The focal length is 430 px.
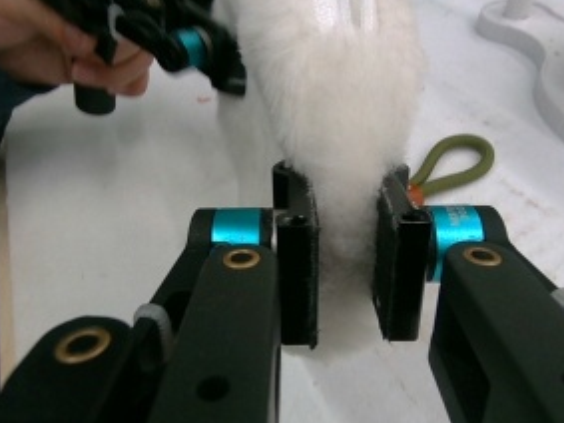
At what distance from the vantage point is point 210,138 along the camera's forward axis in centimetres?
30.4

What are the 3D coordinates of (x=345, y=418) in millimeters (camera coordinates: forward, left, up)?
(162, -24, -78)

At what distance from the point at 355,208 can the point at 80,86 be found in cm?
24.1

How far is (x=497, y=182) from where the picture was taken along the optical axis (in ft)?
0.780

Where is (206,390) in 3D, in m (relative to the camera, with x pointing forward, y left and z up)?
(0.050, 0.009, -0.020)

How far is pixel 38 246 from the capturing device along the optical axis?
9.96 inches

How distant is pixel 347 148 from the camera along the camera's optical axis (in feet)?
0.320

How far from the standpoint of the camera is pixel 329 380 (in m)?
0.173

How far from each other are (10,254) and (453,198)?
250 millimetres

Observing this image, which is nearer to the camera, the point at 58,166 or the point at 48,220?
the point at 48,220

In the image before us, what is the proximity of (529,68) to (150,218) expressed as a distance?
11.40 inches

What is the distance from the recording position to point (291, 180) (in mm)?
100

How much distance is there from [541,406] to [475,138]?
23.7cm

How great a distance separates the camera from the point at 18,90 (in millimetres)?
286

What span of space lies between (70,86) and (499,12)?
37.3 centimetres

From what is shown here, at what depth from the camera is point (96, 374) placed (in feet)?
0.174

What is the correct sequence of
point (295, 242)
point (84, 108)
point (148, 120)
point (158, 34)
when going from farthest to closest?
1. point (148, 120)
2. point (84, 108)
3. point (158, 34)
4. point (295, 242)

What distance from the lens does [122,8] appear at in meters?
0.179

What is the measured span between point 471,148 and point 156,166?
20.1 cm

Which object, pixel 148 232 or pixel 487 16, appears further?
pixel 487 16

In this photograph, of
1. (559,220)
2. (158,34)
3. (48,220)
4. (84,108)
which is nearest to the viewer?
(158,34)

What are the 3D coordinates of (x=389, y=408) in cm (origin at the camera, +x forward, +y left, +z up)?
(16.2, -4.1, -7.5)

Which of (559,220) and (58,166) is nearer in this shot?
(559,220)
